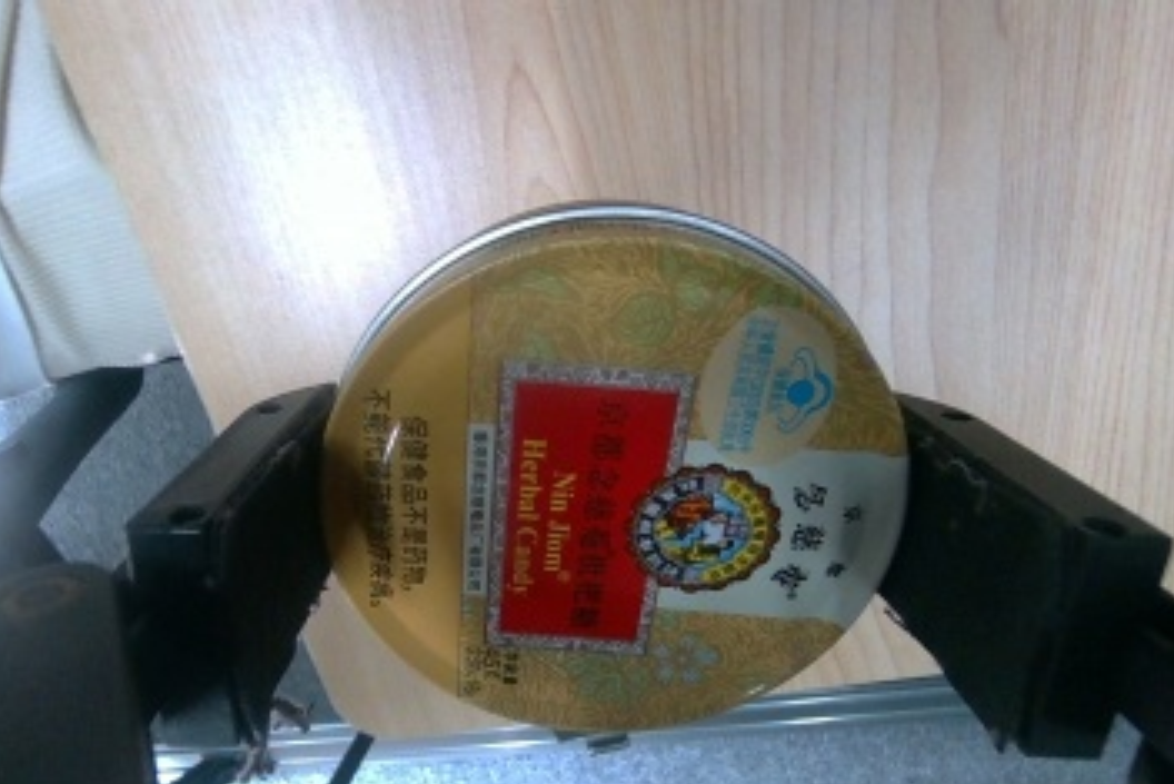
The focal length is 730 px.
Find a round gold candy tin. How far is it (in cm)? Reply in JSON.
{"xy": [618, 435], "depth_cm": 7.9}
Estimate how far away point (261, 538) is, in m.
0.073
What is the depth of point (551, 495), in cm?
8.2
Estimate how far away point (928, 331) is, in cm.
22.7
